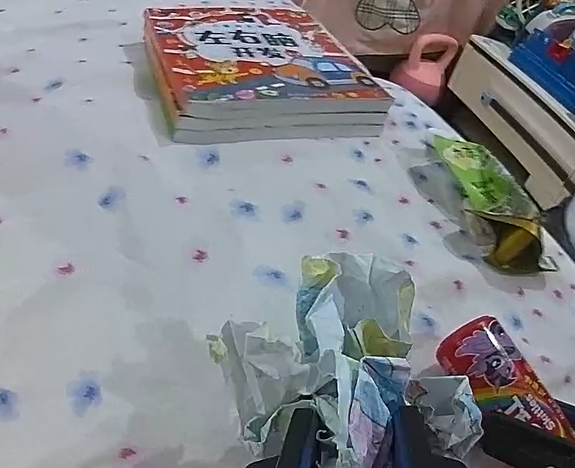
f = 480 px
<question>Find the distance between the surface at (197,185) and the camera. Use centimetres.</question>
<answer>approximately 27.1 cm</answer>
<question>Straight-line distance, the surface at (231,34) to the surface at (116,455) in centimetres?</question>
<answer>approximately 32.5 cm</answer>
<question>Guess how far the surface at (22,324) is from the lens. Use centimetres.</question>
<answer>approximately 18.7 cm</answer>
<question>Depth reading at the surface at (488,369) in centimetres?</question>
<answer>approximately 18.2 cm</answer>
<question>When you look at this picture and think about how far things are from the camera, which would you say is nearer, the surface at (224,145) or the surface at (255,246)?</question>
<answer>the surface at (255,246)</answer>
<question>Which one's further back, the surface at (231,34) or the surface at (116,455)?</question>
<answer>the surface at (231,34)</answer>
